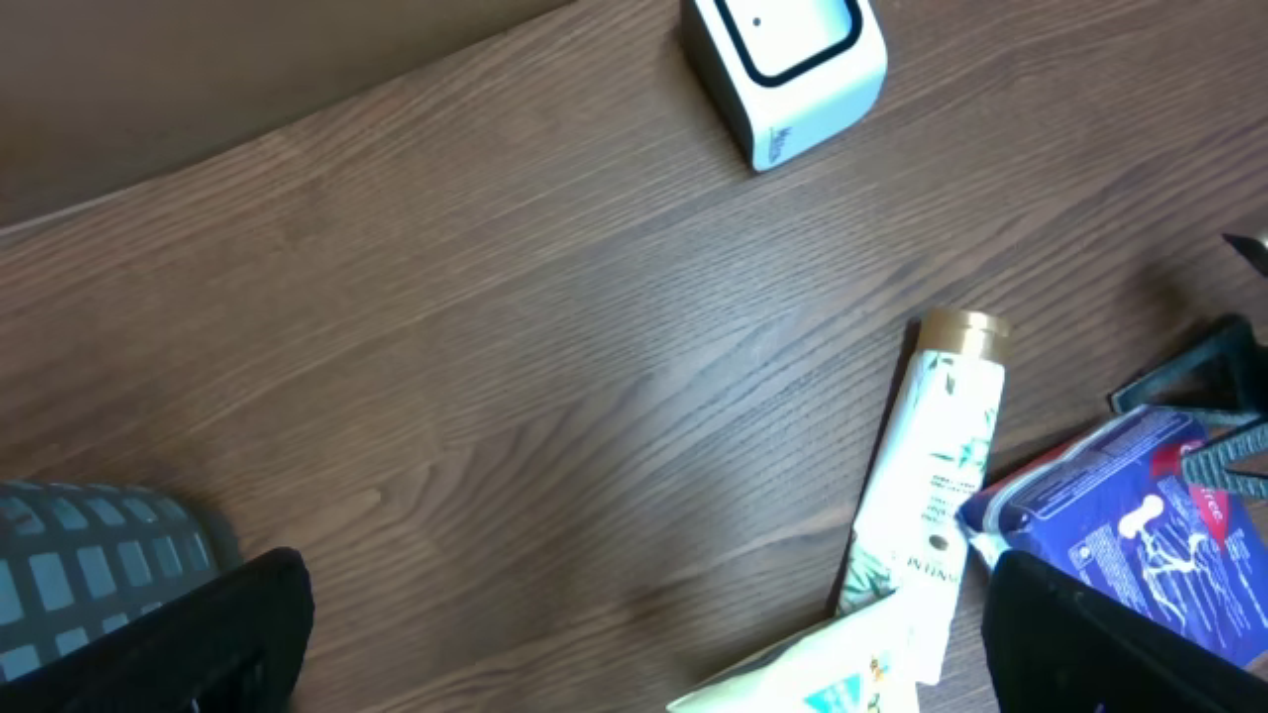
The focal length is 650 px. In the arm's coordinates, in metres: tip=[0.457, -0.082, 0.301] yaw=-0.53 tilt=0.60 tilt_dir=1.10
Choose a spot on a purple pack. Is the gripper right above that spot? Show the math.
Purple pack: pixel (1152, 535)
Where the gripper would land: (653, 482)
Error right in the picture ≈ 0.244 m
Error up in the picture ≈ -0.021 m
Picture right, in the arm's axes = (cos(yaw), sin(yaw)) = (cos(-0.53), sin(-0.53)) = (0.863, -0.506)
Picture up, in the arm's axes = (-sin(yaw), cos(yaw)) = (0.506, 0.863)
Move = error right × picture right + error up × picture up = 0.244 × (0.863, -0.506) + (-0.021) × (0.506, 0.863) = (0.200, -0.142) m
Target = tip + move = (0.457, -0.082) + (0.200, -0.142) = (0.657, -0.224) m
Length of the move = √(0.200² + (-0.142)²) = 0.245 m
Lined up (within 0.02 m)? 0.245 ≥ 0.02, so no
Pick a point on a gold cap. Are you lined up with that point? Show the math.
Gold cap: pixel (957, 333)
Where the gripper would land: (653, 482)
Error right in the picture ≈ 0.169 m
Error up in the picture ≈ 0.084 m
Picture right, in the arm's axes = (cos(yaw), sin(yaw)) = (cos(-0.53), sin(-0.53)) = (0.863, -0.506)
Picture up, in the arm's axes = (-sin(yaw), cos(yaw)) = (0.506, 0.863)
Move = error right × picture right + error up × picture up = 0.169 × (0.863, -0.506) + 0.084 × (0.506, 0.863) = (0.188, -0.013) m
Target = tip + move = (0.457, -0.082) + (0.188, -0.013) = (0.645, -0.095) m
Length of the move = √(0.188² + (-0.013)²) = 0.188 m
Lined up (within 0.02 m)? 0.188 ≥ 0.02, so no
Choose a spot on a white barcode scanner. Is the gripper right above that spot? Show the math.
White barcode scanner: pixel (785, 56)
Where the gripper would land: (653, 482)
Error right in the picture ≈ 0.074 m
Error up in the picture ≈ 0.237 m
Picture right, in the arm's axes = (cos(yaw), sin(yaw)) = (cos(-0.53), sin(-0.53)) = (0.863, -0.506)
Picture up, in the arm's axes = (-sin(yaw), cos(yaw)) = (0.506, 0.863)
Move = error right × picture right + error up × picture up = 0.074 × (0.863, -0.506) + 0.237 × (0.506, 0.863) = (0.184, 0.167) m
Target = tip + move = (0.457, -0.082) + (0.184, 0.167) = (0.641, 0.085) m
Length of the move = √(0.184² + 0.167²) = 0.248 m
Lined up (within 0.02 m)? 0.248 ≥ 0.02, so no
